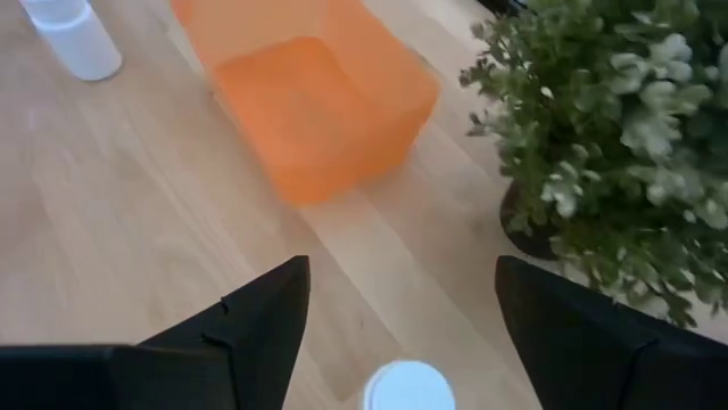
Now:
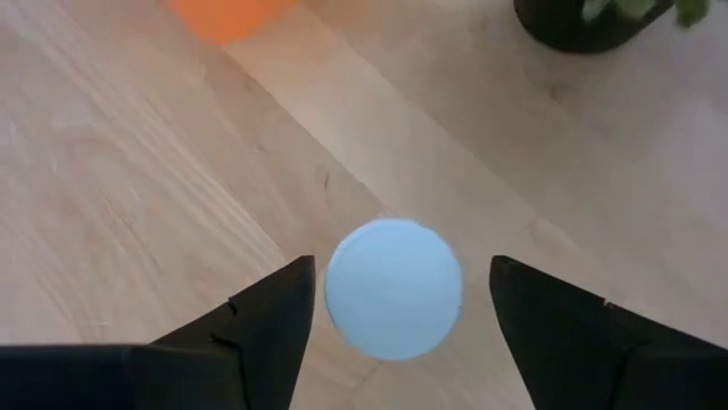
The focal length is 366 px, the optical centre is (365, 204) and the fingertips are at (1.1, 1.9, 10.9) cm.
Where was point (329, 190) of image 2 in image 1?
[363, 330]
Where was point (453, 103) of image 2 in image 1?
[454, 277]
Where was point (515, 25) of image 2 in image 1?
[501, 232]
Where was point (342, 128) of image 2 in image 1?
[376, 283]
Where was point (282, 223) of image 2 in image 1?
[325, 353]
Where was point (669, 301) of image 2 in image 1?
out of view
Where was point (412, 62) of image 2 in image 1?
[429, 243]
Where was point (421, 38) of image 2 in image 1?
[436, 228]
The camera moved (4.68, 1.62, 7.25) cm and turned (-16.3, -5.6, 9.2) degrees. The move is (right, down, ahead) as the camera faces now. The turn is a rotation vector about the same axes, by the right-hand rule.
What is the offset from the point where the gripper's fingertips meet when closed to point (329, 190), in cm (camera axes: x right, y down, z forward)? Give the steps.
Same point in image 1: (363, 330)
Lens distortion: small
Corrected for the turn = (363, 330) rotated by (16.3, 5.6, -9.2) degrees = (409, 218)
Parallax in x = 409 - 329 = 80 px
Pixels from centre = 409 - 365 = 44 px
Depth = (focal length · move right - pixels from centre · move ahead) / parallax = (366 · 4.68 - 44 · 7.25) / 80 = (1712.88 - 319) / 80 = 1393.88 / 80 = 17.4 cm
Right of the camera = (x - centre x) · depth / focal length = (329 - 365) · 17.4 / 366 = -1.7 cm
Down from the camera = (y - centre y) · depth / focal length = (190 - 204) · 17.4 / 366 = -0.7 cm
From the fingertips = (right, down, depth) - fingertips = (-1.7, -0.7, 17.4) - (1.1, 1.9, 10.9) = (-2.8, -2.6, 6.5) cm
Would closing now pinch that exact spot? no
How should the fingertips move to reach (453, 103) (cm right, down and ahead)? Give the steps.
Same point in image 1: (454, 277)
Lens distortion: small
Corrected for the turn = (454, 277) rotated by (16.3, 5.6, -9.2) degrees = (494, 154)
Parallax in y = 154 - 103 = 51 px
Pixels from centre = 154 - 204 = -50 px
Depth = (focal length · move down - pixels from centre · move ahead) / parallax = (366 · 1.62 - (-50) · 7.25) / 51 = (592.92 - (-362.5)) / 51 = 955.42 / 51 = 18.7 cm
Right of the camera = (x - centre x) · depth / focal length = (453 - 365) · 18.7 / 366 = 4.5 cm
Down from the camera = (y - centre y) · depth / focal length = (103 - 204) · 18.7 / 366 = -5.2 cm
From the fingertips = (right, down, depth) - fingertips = (4.5, -5.2, 18.7) - (1.1, 1.9, 10.9) = (3.4, -7.1, 7.8) cm
Would closing now pinch that exact spot? no
